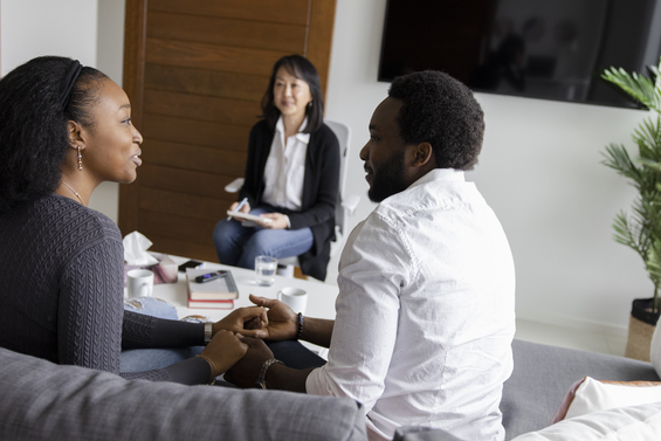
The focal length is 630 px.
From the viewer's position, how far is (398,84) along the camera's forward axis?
1.38m

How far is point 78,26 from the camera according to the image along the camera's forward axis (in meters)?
3.71

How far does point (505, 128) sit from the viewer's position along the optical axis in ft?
11.0

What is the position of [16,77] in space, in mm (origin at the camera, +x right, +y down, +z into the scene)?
(-618, -281, 1220)

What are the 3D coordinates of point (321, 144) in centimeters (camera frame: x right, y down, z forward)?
(-5, -36, 301)

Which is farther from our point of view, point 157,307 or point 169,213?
point 169,213

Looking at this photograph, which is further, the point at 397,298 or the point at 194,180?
the point at 194,180

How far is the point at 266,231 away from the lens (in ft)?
9.30

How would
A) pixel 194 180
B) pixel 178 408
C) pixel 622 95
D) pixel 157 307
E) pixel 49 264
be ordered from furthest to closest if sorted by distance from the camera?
pixel 194 180
pixel 622 95
pixel 157 307
pixel 49 264
pixel 178 408

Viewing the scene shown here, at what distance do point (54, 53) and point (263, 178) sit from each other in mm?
1553

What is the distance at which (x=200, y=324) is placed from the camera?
5.46ft

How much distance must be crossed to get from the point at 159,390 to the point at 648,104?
2856 millimetres

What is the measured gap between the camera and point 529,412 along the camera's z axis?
165 cm

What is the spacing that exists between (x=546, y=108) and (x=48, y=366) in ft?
9.78

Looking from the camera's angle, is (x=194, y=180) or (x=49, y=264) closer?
(x=49, y=264)

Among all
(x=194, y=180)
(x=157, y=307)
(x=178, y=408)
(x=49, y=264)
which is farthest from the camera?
(x=194, y=180)

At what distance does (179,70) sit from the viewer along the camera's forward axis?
12.2ft

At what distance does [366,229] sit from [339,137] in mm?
2144

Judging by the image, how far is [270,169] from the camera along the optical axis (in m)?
3.10

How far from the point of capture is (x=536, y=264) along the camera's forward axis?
11.3 feet

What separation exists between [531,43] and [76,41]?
102 inches

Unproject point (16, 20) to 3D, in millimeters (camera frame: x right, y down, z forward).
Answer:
(-1739, -1109, 3436)

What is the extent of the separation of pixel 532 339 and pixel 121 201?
2622 mm
